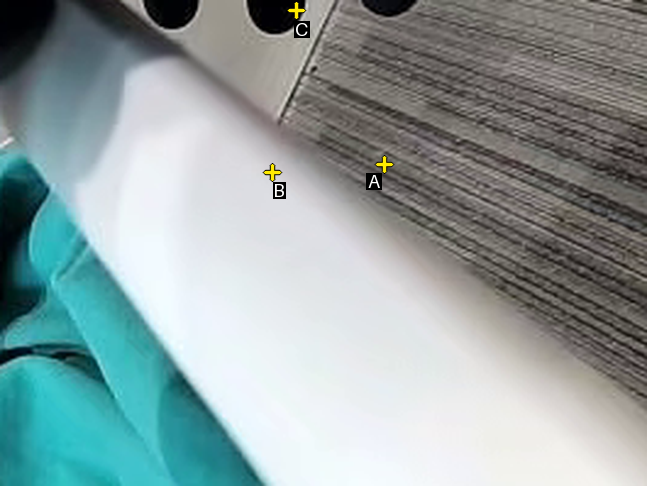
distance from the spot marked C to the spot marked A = 549 mm.
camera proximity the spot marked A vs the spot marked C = The spot marked C.
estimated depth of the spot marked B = 73 mm.
